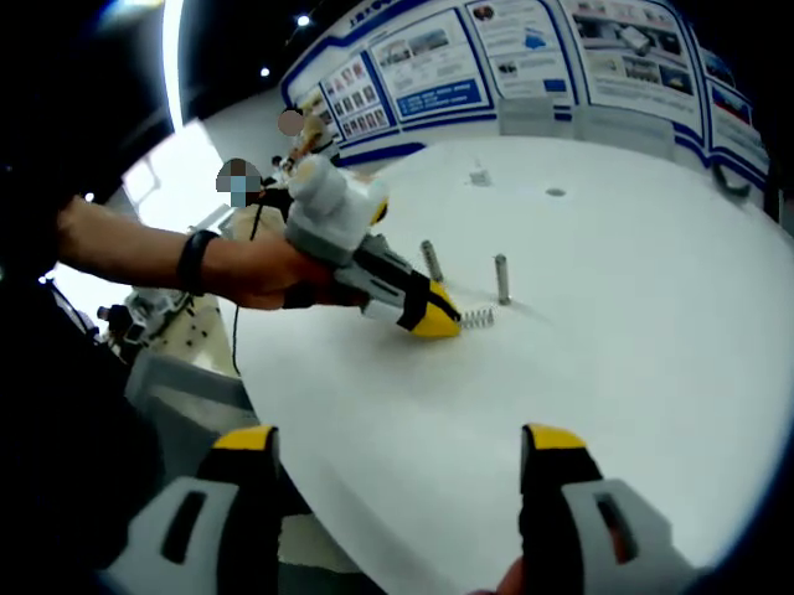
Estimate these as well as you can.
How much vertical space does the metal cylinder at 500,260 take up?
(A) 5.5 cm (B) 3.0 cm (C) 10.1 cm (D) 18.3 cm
(A) 5.5 cm
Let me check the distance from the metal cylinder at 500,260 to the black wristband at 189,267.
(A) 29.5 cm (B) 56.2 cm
(A) 29.5 cm
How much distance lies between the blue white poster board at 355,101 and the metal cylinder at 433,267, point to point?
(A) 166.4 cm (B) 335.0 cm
(B) 335.0 cm
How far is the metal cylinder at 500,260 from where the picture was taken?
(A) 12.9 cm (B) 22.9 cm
(B) 22.9 cm
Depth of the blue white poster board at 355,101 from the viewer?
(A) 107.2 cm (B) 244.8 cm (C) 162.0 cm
(B) 244.8 cm
